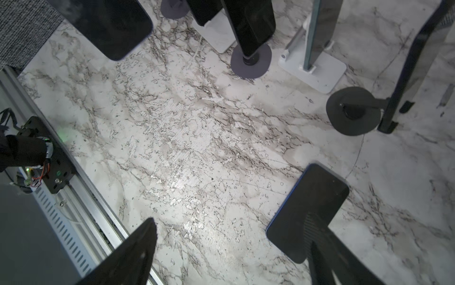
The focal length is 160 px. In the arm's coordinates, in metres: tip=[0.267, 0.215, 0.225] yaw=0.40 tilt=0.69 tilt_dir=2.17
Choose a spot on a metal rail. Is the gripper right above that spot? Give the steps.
Metal rail: pixel (81, 182)
Where the gripper would land: (237, 189)
Gap right in the picture ~ -0.356 m
Gap up in the picture ~ 0.010 m
Picture right, in the arm's axes = (cos(yaw), sin(yaw)) = (cos(0.40), sin(0.40)) = (0.921, 0.389)
Picture up, in the arm's axes = (-sin(yaw), cos(yaw)) = (-0.389, 0.921)
Move = gap right * picture right + gap up * picture up = -0.356 * (0.921, 0.389) + 0.010 * (-0.389, 0.921) = (-0.332, -0.129) m
Target = tip + move = (0.267, 0.215) + (-0.332, -0.129) = (-0.065, 0.086) m
Length of the move = sqrt((-0.332)**2 + (-0.129)**2) = 0.356 m
Lined up (within 0.02 m)? 0.356 >= 0.02, so no
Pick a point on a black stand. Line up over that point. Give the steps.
Black stand: pixel (352, 113)
Where the gripper would land: (237, 189)
Gap right in the picture ~ 0.204 m
Gap up in the picture ~ 0.122 m
Picture right, in the arm's axes = (cos(yaw), sin(yaw)) = (cos(0.40), sin(0.40)) = (0.921, 0.389)
Picture up, in the arm's axes = (-sin(yaw), cos(yaw)) = (-0.389, 0.921)
Move = gap right * picture right + gap up * picture up = 0.204 * (0.921, 0.389) + 0.122 * (-0.389, 0.921) = (0.140, 0.192) m
Target = tip + move = (0.267, 0.215) + (0.140, 0.192) = (0.407, 0.407) m
Length of the move = sqrt(0.140**2 + 0.192**2) = 0.238 m
Lined up before moving (within 0.02 m)? 0.238 >= 0.02, so no
